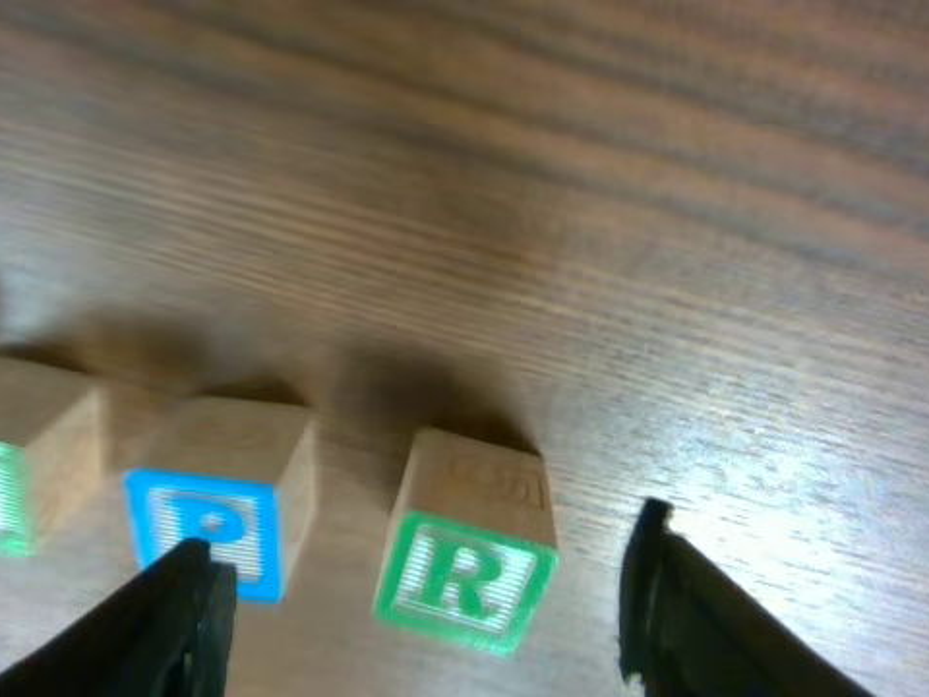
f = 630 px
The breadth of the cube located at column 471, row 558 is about 0.031 m.
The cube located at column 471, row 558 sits 0.118 m from the camera.
